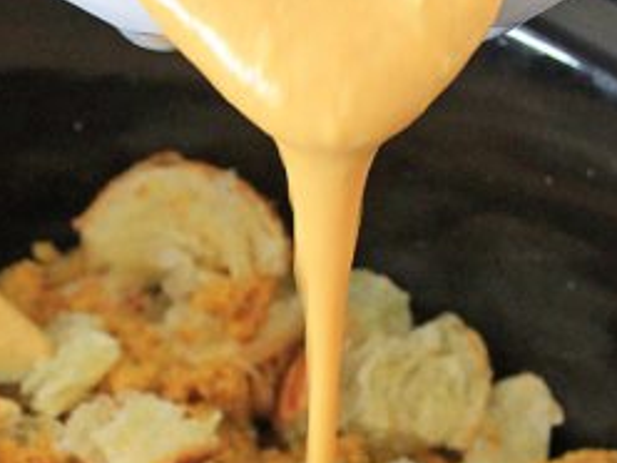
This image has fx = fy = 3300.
1. For the log: distance between the bread cube at <182, 227> and the surface at <533, 260>?
3.3in
2. For the log: distance between the surface at <401, 439> and the surface at <135, 406>?
2.5in
3. More than 13in between the camera and the surface at <401, 439>?
yes
